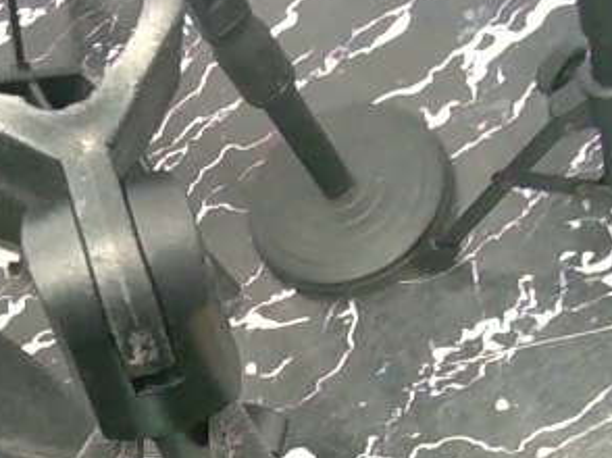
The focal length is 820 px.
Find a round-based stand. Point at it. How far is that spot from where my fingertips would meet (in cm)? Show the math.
Where the fingertips would meet: at (178, 416), depth ≈ 14.9 cm
Round-based stand: at (325, 246), depth ≈ 41.6 cm
Forward = object depth - fingertip depth = 41.6 - 14.9 = 26.7 cm
Right of the fingertips ≈ 7.2 cm
Down from the fingertips ≈ -5.1 cm
Distance = √(forward² + right² + down²) = √(26.7² + 7.2² + (-5.1)²) = 28.1 cm
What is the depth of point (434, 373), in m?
0.382
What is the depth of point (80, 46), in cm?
59.6
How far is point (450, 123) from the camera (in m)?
0.426
